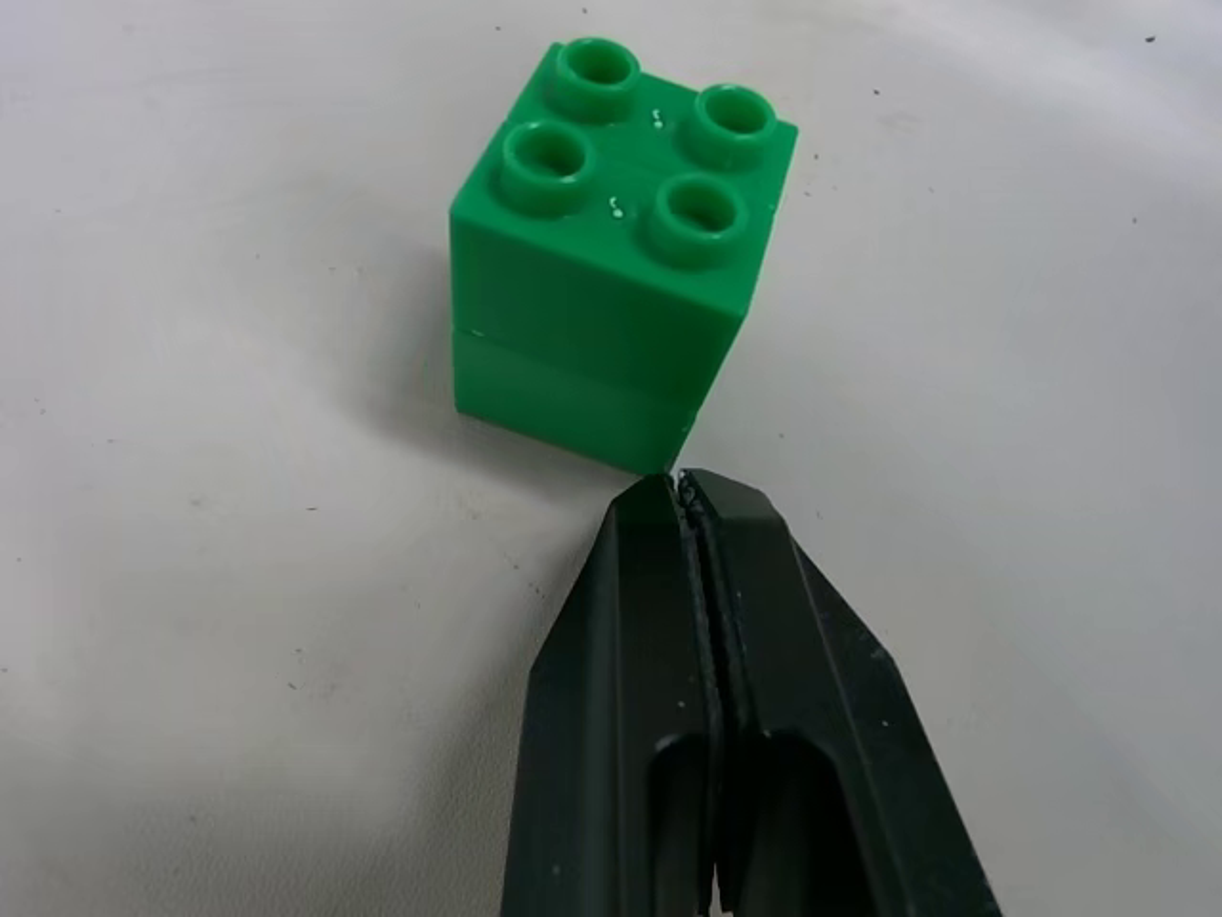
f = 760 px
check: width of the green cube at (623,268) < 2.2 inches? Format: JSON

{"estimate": true}

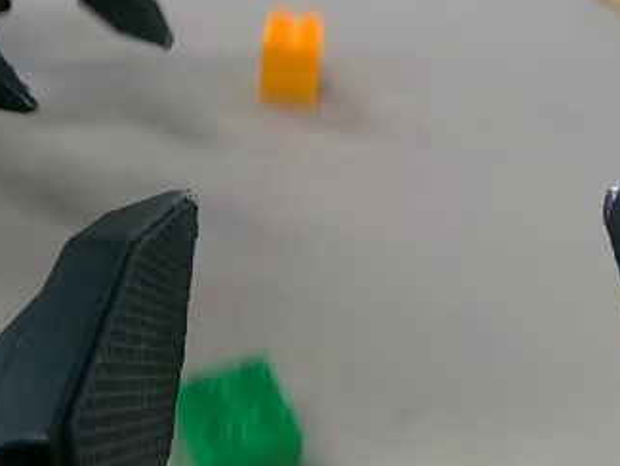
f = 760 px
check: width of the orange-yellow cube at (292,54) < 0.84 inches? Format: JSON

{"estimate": false}

